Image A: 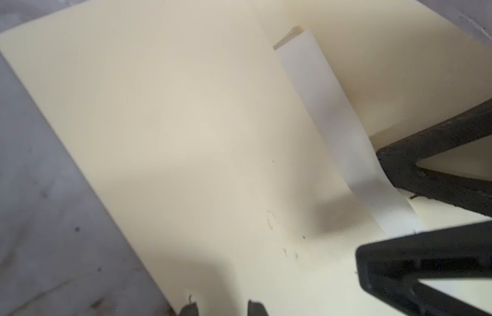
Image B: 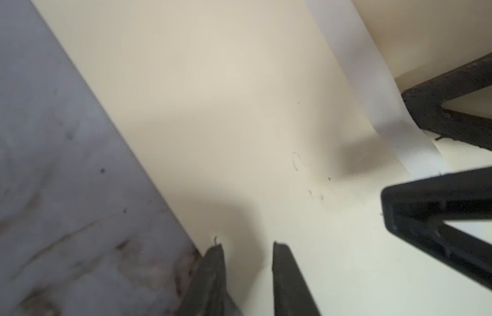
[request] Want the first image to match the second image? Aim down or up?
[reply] down
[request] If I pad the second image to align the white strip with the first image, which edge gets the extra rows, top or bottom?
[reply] top
